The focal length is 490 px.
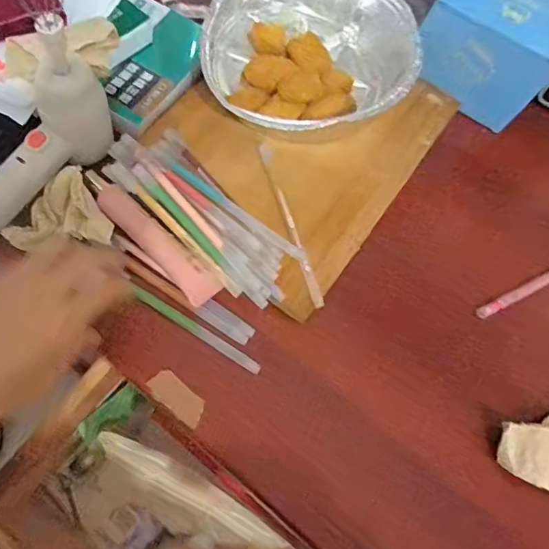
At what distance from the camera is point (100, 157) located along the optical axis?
0.391 metres

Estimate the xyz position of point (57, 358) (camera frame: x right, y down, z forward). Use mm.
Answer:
(-125, 47, 264)

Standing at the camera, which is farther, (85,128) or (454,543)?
(454,543)

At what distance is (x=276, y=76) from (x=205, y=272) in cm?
20.9

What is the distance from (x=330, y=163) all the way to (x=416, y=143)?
3.51 inches

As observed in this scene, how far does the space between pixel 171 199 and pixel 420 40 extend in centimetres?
27.5

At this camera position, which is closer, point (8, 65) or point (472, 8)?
point (8, 65)

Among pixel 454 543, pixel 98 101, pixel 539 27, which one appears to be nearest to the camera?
pixel 98 101

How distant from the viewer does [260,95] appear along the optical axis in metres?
0.447

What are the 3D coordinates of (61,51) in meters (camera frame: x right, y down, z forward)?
(-0.154, -0.160, 0.325)

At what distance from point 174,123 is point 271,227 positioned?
0.133 meters

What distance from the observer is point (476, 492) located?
16.87 inches

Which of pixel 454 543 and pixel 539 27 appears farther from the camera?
pixel 539 27

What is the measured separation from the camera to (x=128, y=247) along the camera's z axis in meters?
0.380

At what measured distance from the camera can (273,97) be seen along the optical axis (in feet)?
1.483

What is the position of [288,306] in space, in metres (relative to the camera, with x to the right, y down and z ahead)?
(0.006, 0.024, 0.392)

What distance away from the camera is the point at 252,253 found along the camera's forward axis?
15.31 inches

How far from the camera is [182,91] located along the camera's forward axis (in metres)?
0.442

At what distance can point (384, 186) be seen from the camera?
446mm

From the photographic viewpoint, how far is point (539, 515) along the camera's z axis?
0.406 meters

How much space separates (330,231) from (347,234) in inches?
0.57

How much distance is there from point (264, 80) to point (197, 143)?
93 mm

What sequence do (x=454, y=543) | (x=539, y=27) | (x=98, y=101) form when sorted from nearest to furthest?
(x=98, y=101) → (x=454, y=543) → (x=539, y=27)
